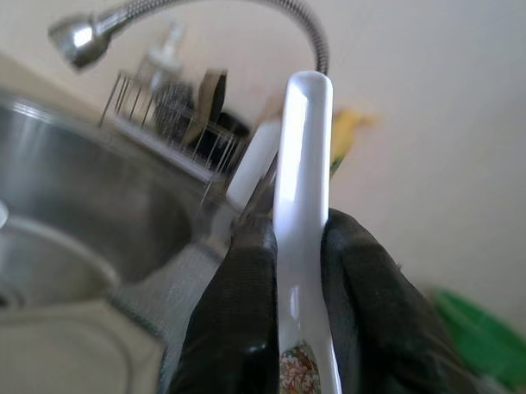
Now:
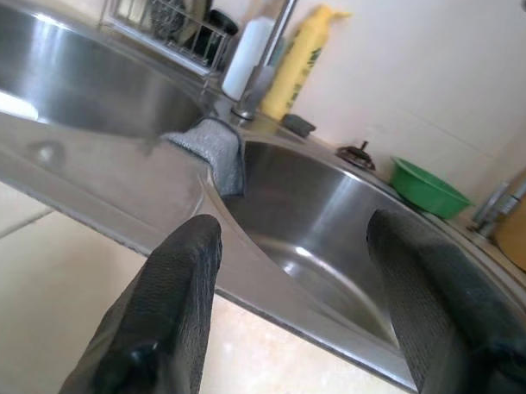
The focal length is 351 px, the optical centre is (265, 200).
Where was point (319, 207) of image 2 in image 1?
hidden
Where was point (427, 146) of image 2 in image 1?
[478, 273]
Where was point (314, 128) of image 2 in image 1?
hidden
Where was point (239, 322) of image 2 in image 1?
out of view
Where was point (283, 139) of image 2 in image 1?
hidden
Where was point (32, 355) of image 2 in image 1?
out of view
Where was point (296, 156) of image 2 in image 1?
hidden
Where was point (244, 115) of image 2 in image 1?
hidden
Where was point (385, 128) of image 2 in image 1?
[422, 248]
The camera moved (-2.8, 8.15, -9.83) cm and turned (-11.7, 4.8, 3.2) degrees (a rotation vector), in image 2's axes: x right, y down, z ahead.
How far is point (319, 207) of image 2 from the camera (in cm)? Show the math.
Same point in image 1: hidden, so can't triangulate
Depth by eye ≈ 56.1 cm
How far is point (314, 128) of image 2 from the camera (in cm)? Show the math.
Same point in image 1: hidden, so can't triangulate
Depth by eye ≈ 61.4 cm
